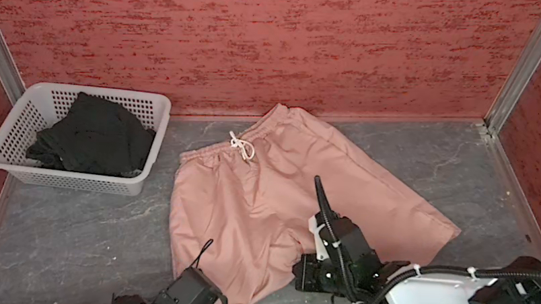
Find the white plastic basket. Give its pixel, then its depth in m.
(35, 107), 1.160 m
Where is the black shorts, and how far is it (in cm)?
(81, 139), 108.0 cm
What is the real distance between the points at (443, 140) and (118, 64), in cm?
81.0
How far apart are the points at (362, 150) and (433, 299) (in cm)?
58.7
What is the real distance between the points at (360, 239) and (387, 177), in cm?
39.2
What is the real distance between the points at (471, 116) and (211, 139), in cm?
66.9
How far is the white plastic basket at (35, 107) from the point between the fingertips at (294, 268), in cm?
71.4
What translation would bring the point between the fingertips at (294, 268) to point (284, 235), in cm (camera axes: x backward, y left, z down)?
-3.1, 1.7, -6.0
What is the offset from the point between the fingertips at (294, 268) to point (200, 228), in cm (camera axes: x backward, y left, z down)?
-5.5, 18.9, -7.2
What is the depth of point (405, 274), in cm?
65.1
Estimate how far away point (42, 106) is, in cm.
117.1
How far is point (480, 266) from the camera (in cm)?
98.1
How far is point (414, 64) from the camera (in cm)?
113.9
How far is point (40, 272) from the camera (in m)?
0.96
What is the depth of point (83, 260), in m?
0.98
